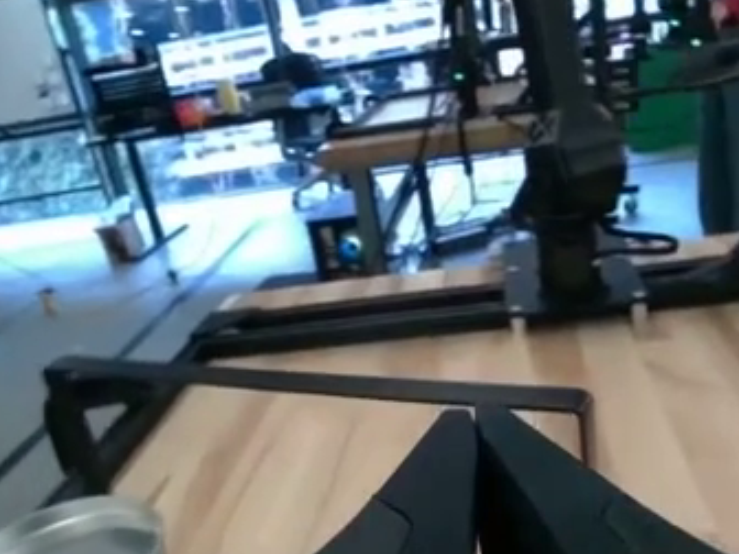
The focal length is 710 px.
[request] Checking: how far is the spot at (201, 185) from my camera right now?
[reply] It's about 4352 mm away.
[request] The spot at (67, 462) is how far from the camera?
[reply] Approximately 599 mm.
[request] How far into the scene is the spot at (592, 390), counting from the camera?
[reply] It's roughly 518 mm from the lens.
[request] Which one is closer up, the spot at (377, 205) or the spot at (588, 168)?
[reply] The spot at (588, 168), it seems.
[request] How much distance separates the camera from the spot at (528, 31)?
[reply] Estimated at 593 mm.
